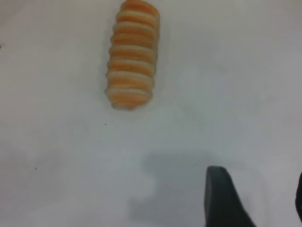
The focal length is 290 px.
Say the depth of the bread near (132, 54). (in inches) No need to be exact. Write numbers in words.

fourteen inches

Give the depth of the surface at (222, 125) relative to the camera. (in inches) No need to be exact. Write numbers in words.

sixteen inches

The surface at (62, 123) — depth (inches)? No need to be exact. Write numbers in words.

fifteen inches

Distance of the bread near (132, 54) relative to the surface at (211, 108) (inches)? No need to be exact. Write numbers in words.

five inches

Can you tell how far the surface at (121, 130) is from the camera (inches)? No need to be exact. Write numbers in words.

fifteen inches

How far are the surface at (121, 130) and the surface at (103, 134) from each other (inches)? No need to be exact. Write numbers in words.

one inch

